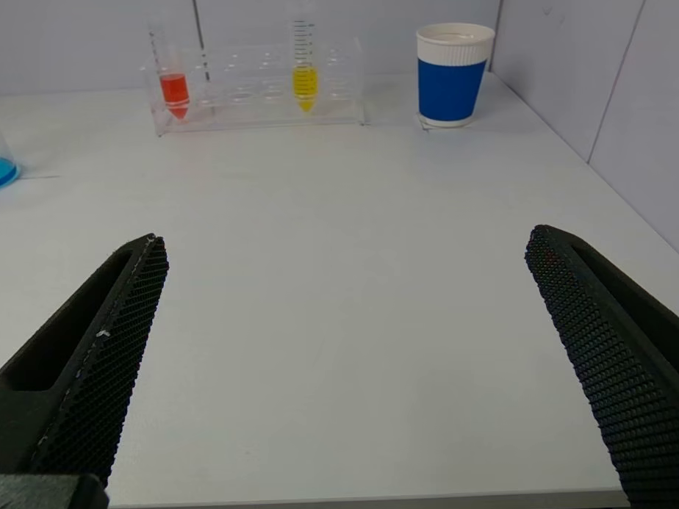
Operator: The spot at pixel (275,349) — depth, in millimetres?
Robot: about 284 millimetres
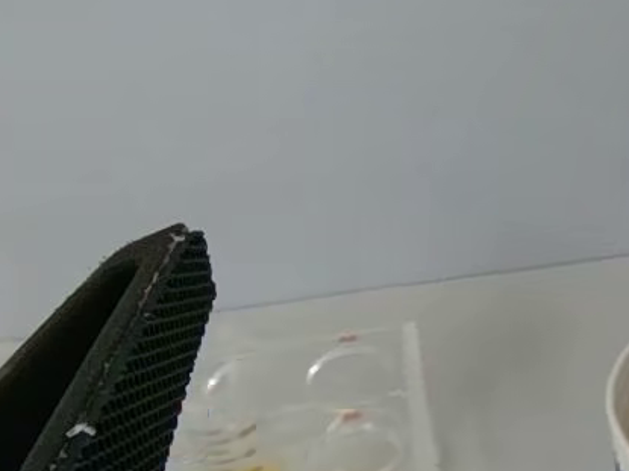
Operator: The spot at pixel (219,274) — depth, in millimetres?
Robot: about 478 millimetres
